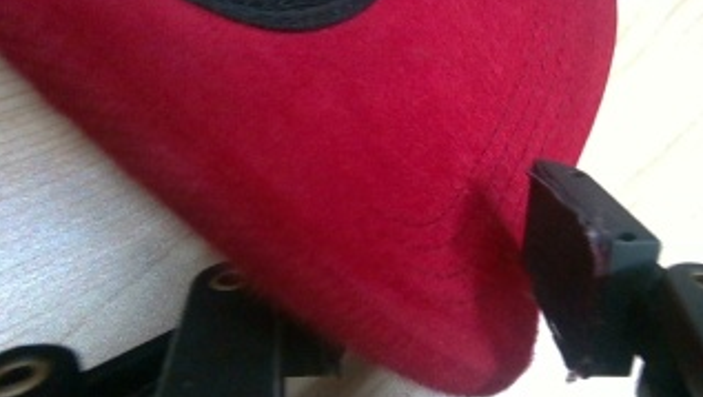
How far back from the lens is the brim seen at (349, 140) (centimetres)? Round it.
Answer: About 10 cm.
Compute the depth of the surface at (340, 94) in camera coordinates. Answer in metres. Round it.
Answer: About 0.11 m.
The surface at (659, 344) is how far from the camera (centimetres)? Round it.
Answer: About 6 cm.
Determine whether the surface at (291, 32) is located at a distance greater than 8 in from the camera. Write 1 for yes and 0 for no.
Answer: 0
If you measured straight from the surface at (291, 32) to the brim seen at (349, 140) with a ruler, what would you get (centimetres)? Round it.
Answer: About 3 cm.
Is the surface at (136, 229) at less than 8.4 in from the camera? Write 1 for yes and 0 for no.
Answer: 1
